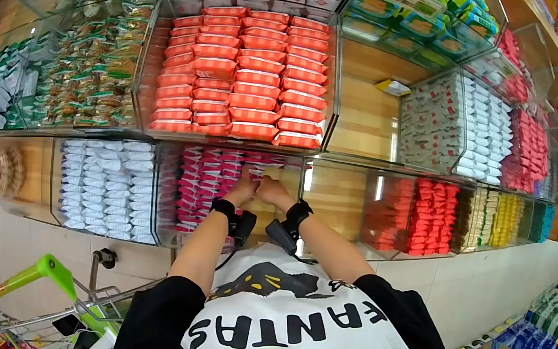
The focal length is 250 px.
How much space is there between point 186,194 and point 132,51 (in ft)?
1.348

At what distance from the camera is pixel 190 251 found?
332 mm

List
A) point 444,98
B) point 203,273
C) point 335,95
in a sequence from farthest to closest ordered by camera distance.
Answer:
point 444,98 → point 335,95 → point 203,273

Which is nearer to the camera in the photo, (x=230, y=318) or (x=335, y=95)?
(x=230, y=318)

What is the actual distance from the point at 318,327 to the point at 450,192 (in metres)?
0.691

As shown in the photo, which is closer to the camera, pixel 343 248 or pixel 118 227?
pixel 343 248

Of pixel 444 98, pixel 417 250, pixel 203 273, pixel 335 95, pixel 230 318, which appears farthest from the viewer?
pixel 417 250

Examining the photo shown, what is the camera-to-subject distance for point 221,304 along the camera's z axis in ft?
0.751

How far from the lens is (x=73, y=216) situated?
0.456m

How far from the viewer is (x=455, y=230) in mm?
683

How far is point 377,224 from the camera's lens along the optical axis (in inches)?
27.64

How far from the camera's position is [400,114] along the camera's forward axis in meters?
0.631

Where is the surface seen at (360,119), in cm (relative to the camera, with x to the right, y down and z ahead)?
(21.3, -14.5, 62.1)

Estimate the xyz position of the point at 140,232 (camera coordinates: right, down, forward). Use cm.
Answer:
(-31.2, 12.9, 49.2)

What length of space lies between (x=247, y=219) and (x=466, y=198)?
83.3 cm

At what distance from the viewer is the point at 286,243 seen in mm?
442

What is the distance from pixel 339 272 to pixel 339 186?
1.657 feet

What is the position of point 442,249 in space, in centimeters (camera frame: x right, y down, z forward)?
(53.7, 23.2, 66.0)

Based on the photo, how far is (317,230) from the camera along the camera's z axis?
0.415 metres

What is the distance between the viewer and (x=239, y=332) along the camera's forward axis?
188 mm

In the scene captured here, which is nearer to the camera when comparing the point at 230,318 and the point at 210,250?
the point at 230,318

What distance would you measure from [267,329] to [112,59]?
419 millimetres

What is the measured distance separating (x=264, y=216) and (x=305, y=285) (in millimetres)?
440
